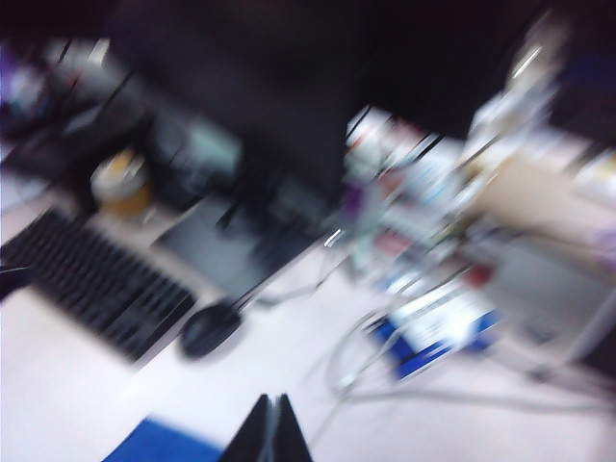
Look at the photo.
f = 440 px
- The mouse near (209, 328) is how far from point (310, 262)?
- 22.7 cm.
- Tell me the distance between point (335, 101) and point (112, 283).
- 49.8 cm.
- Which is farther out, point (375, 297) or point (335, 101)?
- Point (375, 297).
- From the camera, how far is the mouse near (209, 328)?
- 66.3 cm.
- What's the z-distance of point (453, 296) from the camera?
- 72.3 cm.
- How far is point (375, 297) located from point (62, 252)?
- 54.8 cm.
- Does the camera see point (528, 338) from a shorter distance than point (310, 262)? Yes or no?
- Yes.
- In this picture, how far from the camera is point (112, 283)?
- 71.4 cm.
